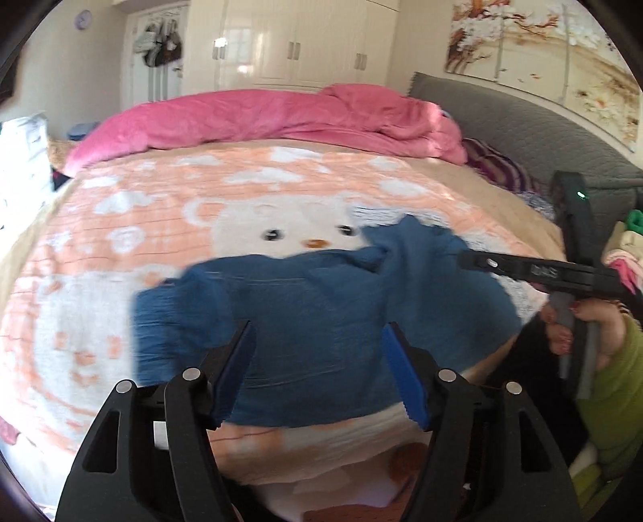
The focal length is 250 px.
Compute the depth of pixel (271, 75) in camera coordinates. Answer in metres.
2.067 m
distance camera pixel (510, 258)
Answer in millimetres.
157 mm
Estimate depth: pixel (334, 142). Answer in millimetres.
846 mm
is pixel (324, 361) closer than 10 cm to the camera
no
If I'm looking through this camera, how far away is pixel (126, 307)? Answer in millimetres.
204 mm
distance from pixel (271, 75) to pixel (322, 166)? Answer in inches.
94.1 in
